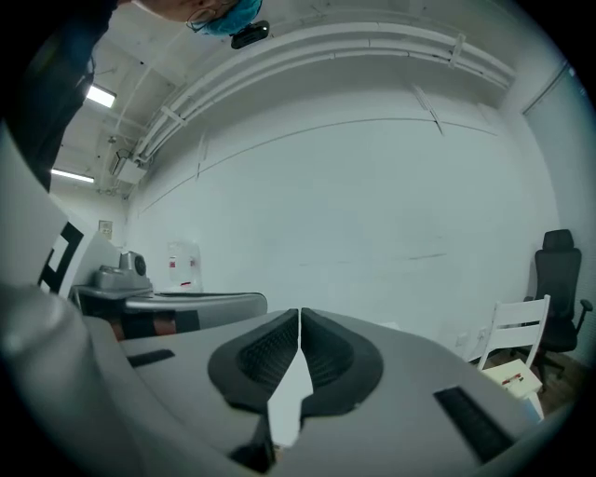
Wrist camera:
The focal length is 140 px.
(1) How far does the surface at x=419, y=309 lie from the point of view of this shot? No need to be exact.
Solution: 686 millimeters
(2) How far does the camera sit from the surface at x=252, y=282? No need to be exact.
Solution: 1051 millimeters
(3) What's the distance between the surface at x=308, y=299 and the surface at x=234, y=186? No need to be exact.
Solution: 1115 millimeters
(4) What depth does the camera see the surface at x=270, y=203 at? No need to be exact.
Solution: 1029 millimeters
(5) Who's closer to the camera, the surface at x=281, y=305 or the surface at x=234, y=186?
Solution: The surface at x=281, y=305
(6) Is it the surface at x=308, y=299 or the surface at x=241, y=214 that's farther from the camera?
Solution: The surface at x=241, y=214
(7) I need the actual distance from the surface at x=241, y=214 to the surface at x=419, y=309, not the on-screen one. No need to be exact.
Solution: 1474 millimeters
